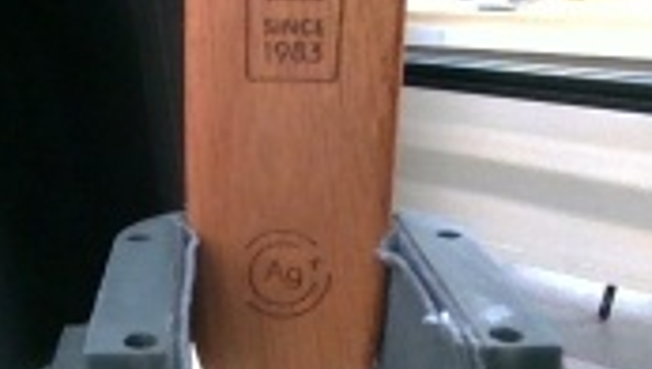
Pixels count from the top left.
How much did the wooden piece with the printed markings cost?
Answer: Can't tell from the photo.
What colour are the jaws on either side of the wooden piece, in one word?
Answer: Grey
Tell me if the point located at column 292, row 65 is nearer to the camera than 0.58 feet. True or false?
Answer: true
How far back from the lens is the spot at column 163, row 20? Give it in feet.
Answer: Somewhere near 4.9 feet.
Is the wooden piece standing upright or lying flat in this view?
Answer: It looks upright.
